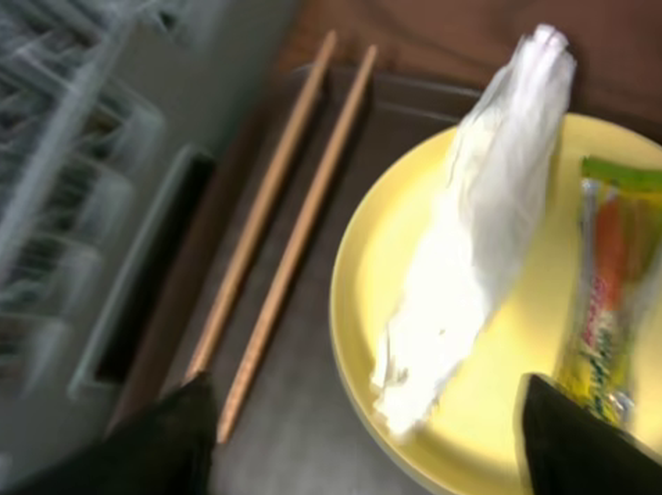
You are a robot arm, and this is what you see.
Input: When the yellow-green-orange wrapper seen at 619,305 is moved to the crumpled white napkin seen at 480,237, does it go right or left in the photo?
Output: left
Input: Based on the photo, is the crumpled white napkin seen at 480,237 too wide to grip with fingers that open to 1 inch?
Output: Yes.
